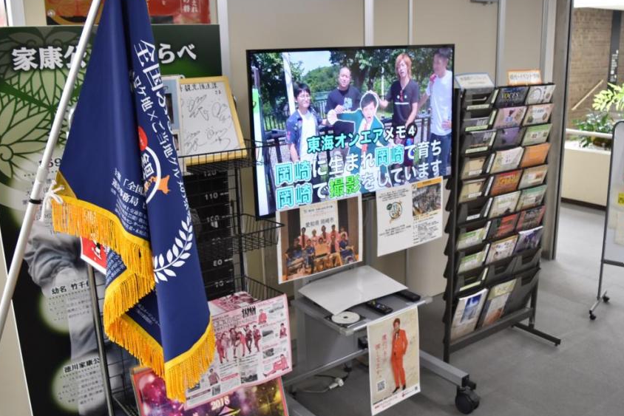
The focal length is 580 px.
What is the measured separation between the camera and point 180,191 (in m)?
1.57

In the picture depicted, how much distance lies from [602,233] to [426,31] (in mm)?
3000

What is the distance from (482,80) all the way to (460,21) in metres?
0.75

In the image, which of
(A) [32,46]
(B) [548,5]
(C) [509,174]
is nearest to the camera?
(A) [32,46]

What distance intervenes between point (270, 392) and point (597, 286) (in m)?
2.96

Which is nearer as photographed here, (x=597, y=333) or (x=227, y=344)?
(x=227, y=344)

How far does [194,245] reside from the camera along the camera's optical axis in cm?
161

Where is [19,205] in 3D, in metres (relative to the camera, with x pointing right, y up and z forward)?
(-1.01, 0.01, 2.02)

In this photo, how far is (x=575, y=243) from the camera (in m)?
5.06

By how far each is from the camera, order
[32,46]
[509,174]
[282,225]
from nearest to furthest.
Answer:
[32,46]
[282,225]
[509,174]

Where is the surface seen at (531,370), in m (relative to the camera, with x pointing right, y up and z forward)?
(1.19, -0.88, 3.13)

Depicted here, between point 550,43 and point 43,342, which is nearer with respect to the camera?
point 43,342

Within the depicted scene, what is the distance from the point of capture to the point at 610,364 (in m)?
3.16

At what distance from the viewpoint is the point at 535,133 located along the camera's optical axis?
3.16m

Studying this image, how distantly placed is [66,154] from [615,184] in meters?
3.46

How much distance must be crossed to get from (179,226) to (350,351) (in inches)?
66.6

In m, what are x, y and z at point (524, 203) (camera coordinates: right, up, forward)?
(1.21, 0.03, 3.26)

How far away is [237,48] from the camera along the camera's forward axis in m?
2.65

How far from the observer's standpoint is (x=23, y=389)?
2.37 m

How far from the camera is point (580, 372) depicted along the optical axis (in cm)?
309

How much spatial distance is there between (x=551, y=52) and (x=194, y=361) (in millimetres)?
3805

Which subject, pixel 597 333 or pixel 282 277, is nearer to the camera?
pixel 282 277

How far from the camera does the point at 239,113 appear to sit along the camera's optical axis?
270 cm
